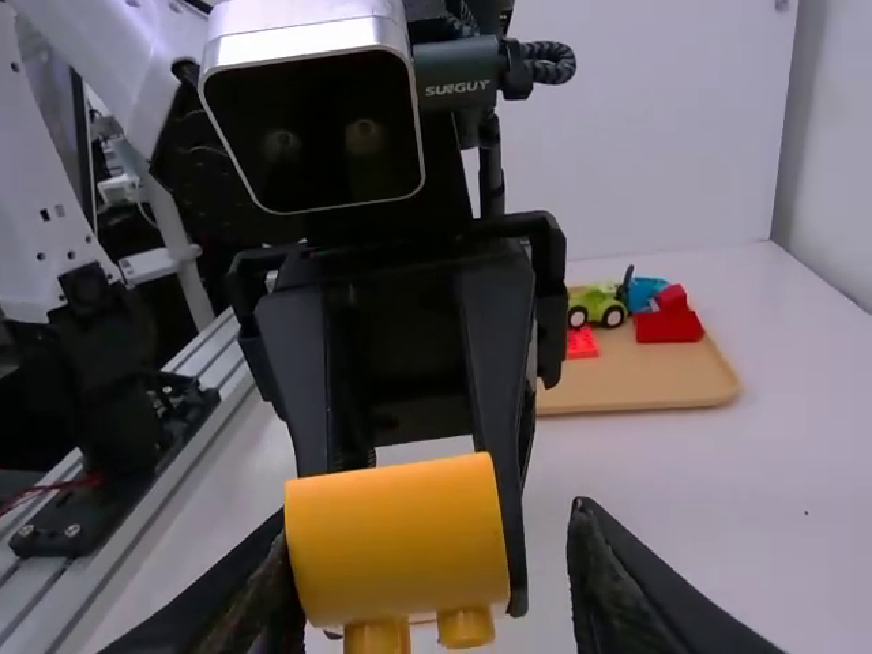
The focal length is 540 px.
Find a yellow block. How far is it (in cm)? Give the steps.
Pixel: (395, 541)
Edge pixels: (294, 574), (502, 545)
Size in pixels = √((502 - 294)² + (574 - 545)²) = 210 px
Real size ≈ 3.2 cm
Distance from the camera = focal length × real size / size in pixels = 540 × 3.2 / 210 = 8.2 cm
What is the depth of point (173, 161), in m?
0.236
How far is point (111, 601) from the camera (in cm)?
37.7
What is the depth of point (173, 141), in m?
0.234
